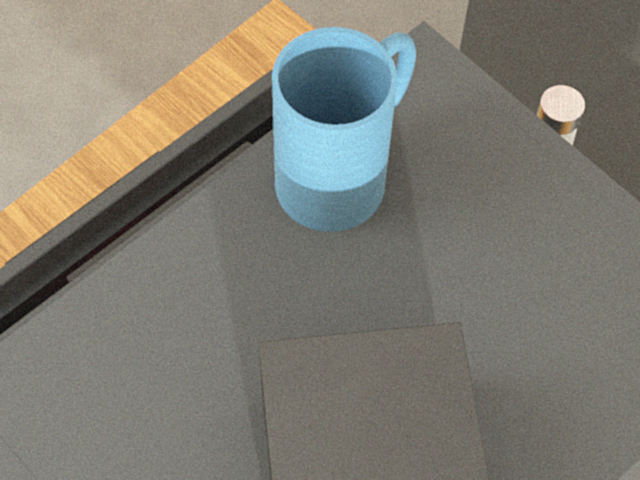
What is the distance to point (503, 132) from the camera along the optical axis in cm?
78.4

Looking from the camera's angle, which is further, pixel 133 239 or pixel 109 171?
pixel 109 171

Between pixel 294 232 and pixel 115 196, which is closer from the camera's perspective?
pixel 294 232

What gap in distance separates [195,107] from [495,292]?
1.633 feet

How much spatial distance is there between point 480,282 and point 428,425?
14.0cm

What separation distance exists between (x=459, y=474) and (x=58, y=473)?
21.6 centimetres

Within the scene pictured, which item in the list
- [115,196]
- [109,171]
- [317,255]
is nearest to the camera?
[317,255]

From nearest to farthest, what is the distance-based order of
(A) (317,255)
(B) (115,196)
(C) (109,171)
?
(A) (317,255), (B) (115,196), (C) (109,171)

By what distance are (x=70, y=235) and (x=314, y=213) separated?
0.873ft

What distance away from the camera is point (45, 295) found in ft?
3.11

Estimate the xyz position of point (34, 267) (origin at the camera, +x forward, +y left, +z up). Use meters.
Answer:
(0.926, 0.205, -0.020)

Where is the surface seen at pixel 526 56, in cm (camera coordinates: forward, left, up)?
(160.5, -25.7, 22.9)

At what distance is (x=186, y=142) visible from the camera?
3.177 feet

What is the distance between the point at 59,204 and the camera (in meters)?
1.11

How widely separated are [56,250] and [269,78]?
21.2 centimetres

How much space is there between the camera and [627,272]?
0.74 m

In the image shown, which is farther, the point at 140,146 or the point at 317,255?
the point at 140,146

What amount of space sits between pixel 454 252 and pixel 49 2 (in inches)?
59.20

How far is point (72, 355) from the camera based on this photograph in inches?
27.93

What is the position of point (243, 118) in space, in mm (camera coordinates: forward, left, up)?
(999, 59, 94)

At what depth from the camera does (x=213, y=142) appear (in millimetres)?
990

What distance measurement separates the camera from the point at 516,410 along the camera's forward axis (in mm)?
698

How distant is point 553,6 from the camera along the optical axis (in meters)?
1.50
